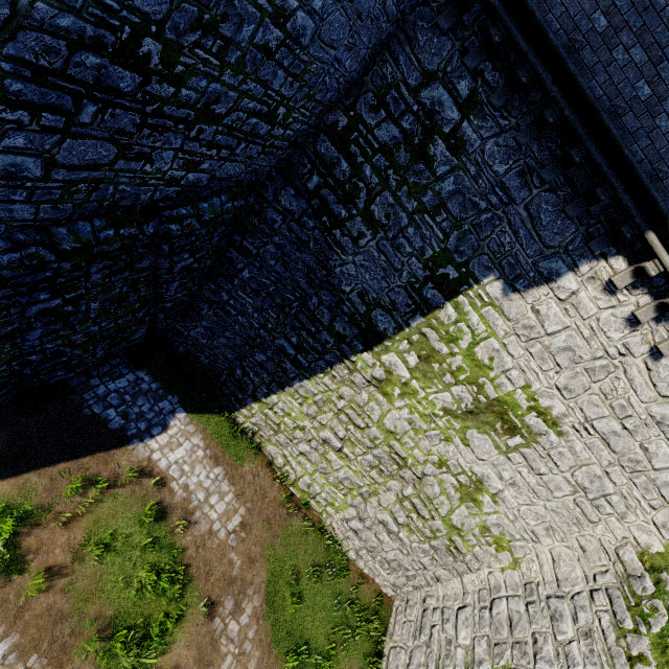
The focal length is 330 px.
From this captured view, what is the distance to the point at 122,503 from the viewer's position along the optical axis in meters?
8.67

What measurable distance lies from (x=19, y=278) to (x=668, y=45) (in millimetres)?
12277

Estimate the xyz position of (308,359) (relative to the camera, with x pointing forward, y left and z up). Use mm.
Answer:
(11297, 865, -830)

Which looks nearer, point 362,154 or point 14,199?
point 14,199

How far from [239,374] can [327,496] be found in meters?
5.65

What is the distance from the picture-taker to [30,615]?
6.90 meters

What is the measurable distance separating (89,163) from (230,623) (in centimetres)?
1130

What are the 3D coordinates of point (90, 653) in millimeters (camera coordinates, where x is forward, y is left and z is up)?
(7219, 5267, -6892)

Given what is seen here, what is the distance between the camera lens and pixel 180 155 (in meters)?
6.46

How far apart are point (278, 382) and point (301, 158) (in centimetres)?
712

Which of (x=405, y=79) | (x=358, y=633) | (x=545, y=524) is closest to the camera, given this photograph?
(x=405, y=79)

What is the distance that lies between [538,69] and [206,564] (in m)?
14.4

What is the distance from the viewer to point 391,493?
39.7 feet

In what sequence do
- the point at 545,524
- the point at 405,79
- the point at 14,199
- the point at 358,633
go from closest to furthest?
1. the point at 14,199
2. the point at 405,79
3. the point at 545,524
4. the point at 358,633

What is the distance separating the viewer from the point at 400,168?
870 centimetres

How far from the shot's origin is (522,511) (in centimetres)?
1104

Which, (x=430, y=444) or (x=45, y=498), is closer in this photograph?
(x=45, y=498)

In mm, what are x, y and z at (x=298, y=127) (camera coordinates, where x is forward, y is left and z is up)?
(8469, 913, 5253)

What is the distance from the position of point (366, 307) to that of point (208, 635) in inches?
385

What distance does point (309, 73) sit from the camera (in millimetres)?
6945

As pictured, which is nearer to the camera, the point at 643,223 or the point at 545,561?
the point at 643,223

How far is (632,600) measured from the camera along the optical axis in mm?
8961

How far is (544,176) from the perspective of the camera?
7.55 meters
